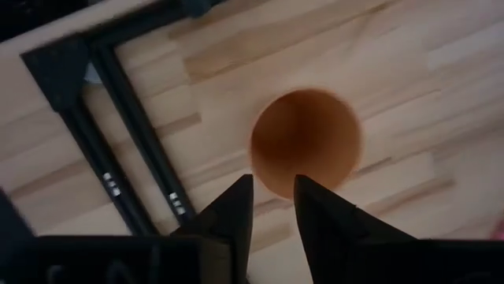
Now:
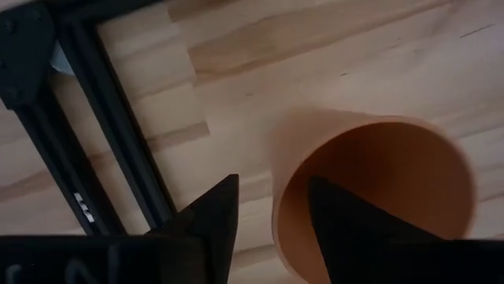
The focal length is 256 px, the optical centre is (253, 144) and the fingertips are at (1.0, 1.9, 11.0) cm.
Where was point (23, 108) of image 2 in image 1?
[65, 110]
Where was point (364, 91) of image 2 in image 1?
[313, 80]
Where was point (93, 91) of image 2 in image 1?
[116, 94]
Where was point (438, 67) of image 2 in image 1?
[363, 59]
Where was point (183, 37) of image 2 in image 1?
[179, 50]
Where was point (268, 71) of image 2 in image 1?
[243, 70]
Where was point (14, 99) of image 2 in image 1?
[59, 104]
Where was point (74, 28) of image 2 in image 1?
[101, 50]
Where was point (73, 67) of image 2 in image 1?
[101, 78]
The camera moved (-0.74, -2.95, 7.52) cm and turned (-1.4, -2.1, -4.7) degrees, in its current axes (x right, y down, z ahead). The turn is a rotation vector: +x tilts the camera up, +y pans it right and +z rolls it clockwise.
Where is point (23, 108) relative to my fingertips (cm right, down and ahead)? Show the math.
In image 1: (65, 110)
Lens distortion: small
Corrected for the turn = (65, 110) rotated by (1.4, 2.1, 4.7) degrees = (82, 90)
Shift in x = 82 − 23 = 59 px
Pixels from centre = 82 − 253 = -171 px
Depth = (focal length × move right − pixels from centre × move ahead) ÷ shift = (256 × (-0.74) − (-171) × 7.52) ÷ 59 = (-189.44 − (-1285.92)) ÷ 59 = 1096.48 ÷ 59 = 18.6 cm
Right of the camera ≈ -17.0 cm
Down from the camera ≈ -2.7 cm
From the fingertips = (right, down, depth) − fingertips = (-17.0, -2.7, 18.6) − (1.0, 1.9, 11.0) = (-18.0, -4.6, 7.6) cm
Is that point where the fingertips would close? no
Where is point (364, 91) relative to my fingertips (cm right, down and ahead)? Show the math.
In image 1: (313, 80)
Lens distortion: small
Corrected for the turn = (313, 80) rotated by (1.4, 2.1, 4.7) degrees = (329, 78)
Shift in x = 329 − 364 = -35 px
Pixels from centre = 329 − 253 = 76 px
Depth = (focal length × move right − pixels from centre × move ahead) ÷ shift = (256 × (-0.74) − 76 × 7.52) ÷ (-35) = (-189.44 − 571.52) ÷ (-35) = -760.96 ÷ (-35) = 21.7 cm
Right of the camera = (x − centre x) × depth ÷ focal length = (364 − 253) × 21.7 ÷ 256 = 9.4 cm
Down from the camera = (y − centre y) × depth ÷ focal length = (91 − 144) × 21.7 ÷ 256 = -4.5 cm
From the fingertips = (right, down, depth) − fingertips = (9.4, -4.5, 21.7) − (1.0, 1.9, 11.0) = (8.4, -6.4, 10.7) cm
Is that point where the fingertips would close? no
